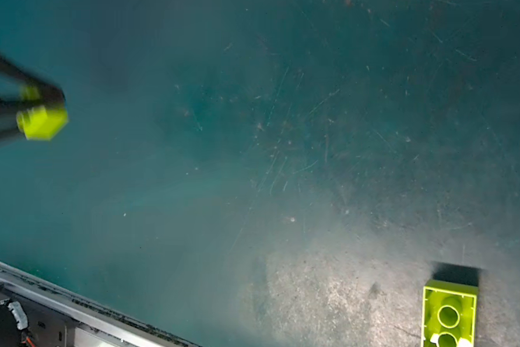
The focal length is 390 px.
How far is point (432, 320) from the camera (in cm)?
25.5
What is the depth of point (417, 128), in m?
0.27
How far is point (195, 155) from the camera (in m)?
0.36
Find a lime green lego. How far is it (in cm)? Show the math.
Location: (448, 299)
Opposite edges: (422, 326), (473, 330)
Size in the image = sqrt((473 - 422)**2 + (330 - 326)**2) = 51 px
Physical size ~ 3.2 cm
Distance from the camera = focal length * physical size / size in the image = 390 * 3.2 / 51 = 24.5 cm
